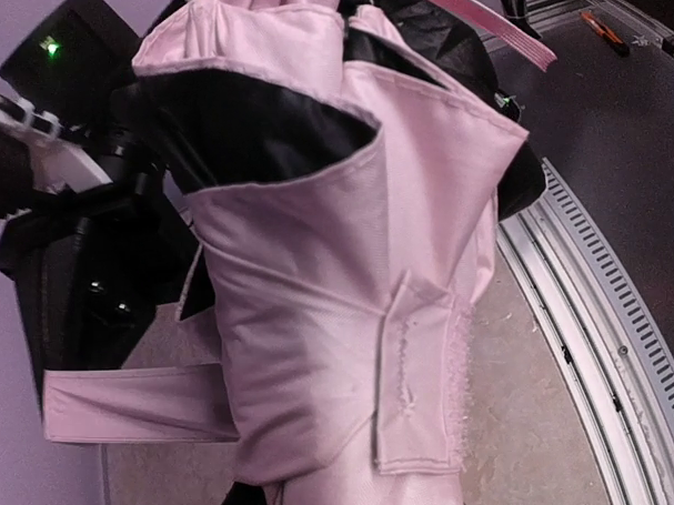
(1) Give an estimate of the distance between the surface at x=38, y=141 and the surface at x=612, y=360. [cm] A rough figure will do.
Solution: ~50 cm
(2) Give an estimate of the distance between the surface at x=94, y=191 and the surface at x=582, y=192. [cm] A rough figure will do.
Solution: ~53 cm
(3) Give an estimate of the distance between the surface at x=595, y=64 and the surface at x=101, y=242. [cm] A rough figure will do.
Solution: ~75 cm
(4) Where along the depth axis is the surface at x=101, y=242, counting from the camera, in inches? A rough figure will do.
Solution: It's roughly 6 in from the lens.
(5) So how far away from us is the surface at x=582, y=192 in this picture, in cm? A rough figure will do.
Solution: That's 45 cm.
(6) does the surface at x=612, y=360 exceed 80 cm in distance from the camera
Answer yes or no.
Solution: No.
